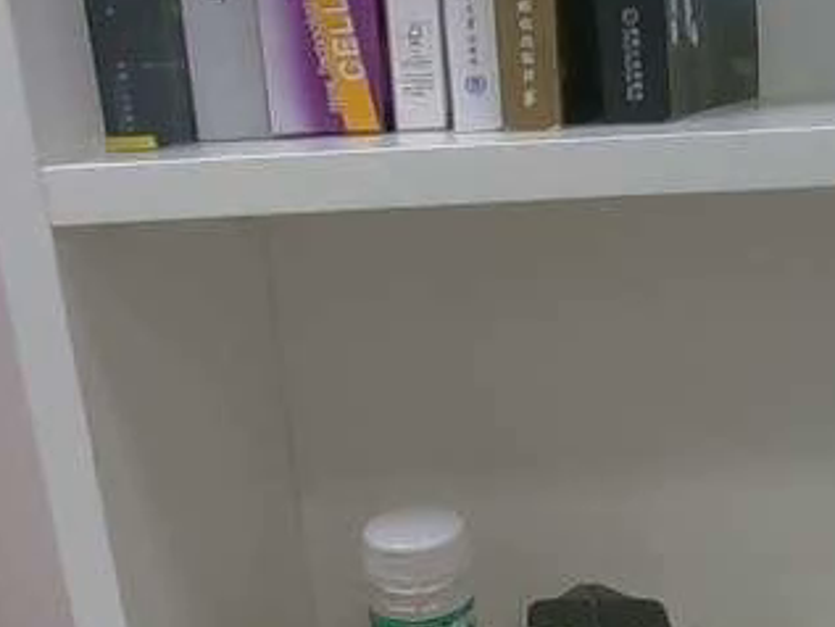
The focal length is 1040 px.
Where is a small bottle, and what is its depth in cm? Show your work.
Pixel: (417, 554)
Edges: (372, 588), (463, 578)
Span in pixels = √((463 - 372)² + (588 - 578)²) = 92 px
Physical span ≈ 3.4 cm
Distance from the camera = focal length · physical span / span in pixels = 1040 · 3.4 / 92 = 38.4 cm
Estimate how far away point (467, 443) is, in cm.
59.4
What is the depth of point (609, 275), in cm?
56.5
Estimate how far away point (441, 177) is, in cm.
31.0
